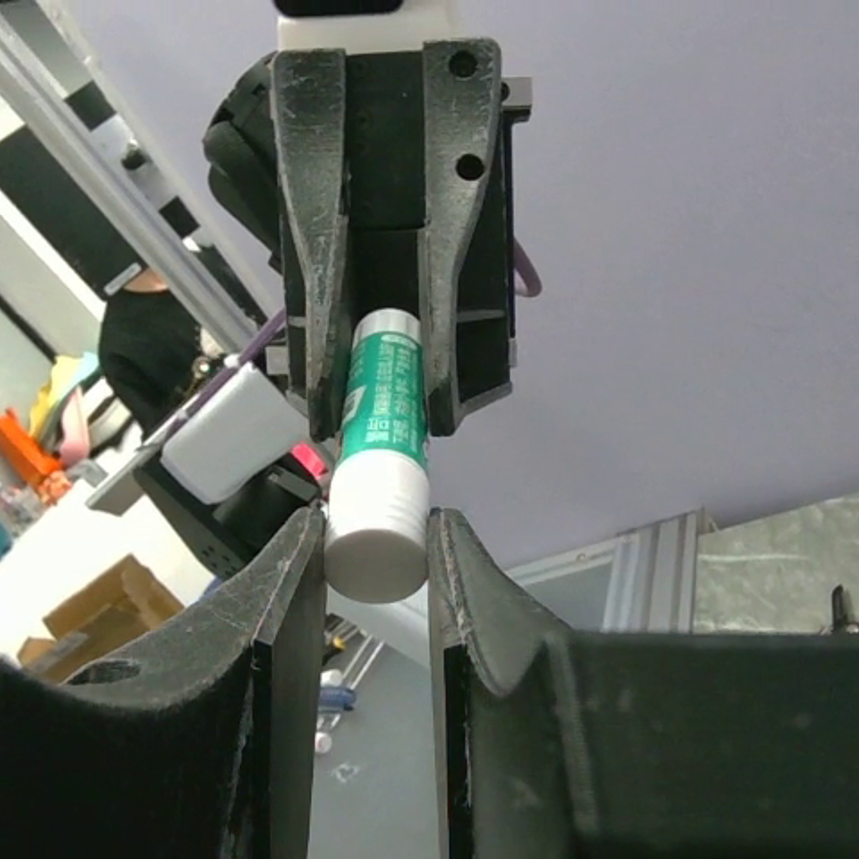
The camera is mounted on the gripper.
| width of the glue stick at x=376, y=500 | 16 millimetres. |
